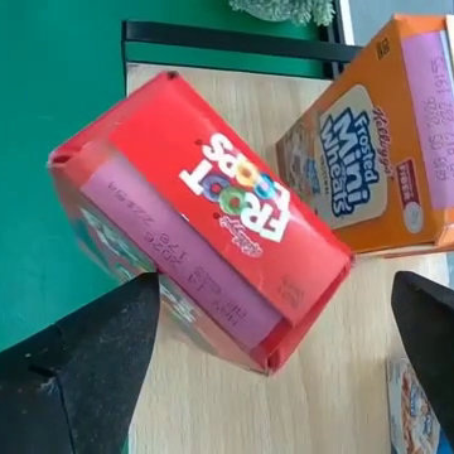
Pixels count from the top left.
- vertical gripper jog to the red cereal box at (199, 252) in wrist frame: up: 15 mm
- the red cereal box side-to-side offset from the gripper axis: left: 22 mm
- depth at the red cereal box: 101 mm
